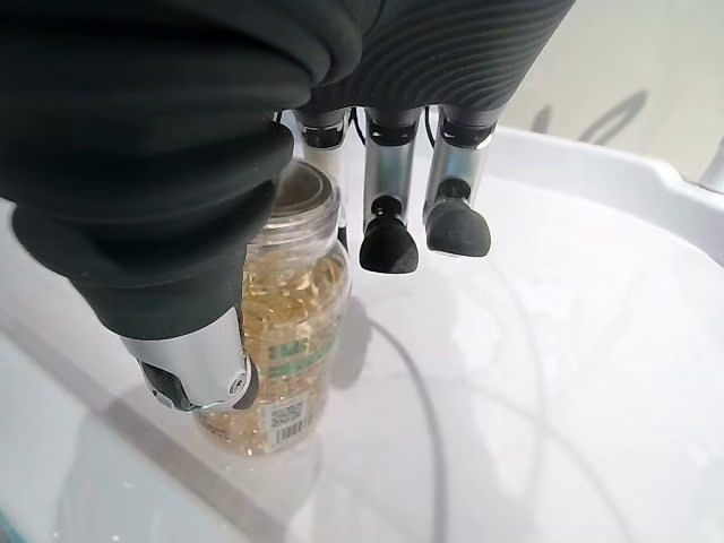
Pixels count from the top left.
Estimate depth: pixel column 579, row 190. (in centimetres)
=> About 37.0 centimetres.
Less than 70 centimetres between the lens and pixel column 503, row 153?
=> yes
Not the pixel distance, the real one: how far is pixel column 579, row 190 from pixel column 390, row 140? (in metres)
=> I'd say 0.330 metres.
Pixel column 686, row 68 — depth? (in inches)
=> Around 17.5 inches.
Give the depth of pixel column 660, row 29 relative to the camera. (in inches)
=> Depth: 17.3 inches.
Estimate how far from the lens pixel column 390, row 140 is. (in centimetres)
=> 13.0 centimetres.
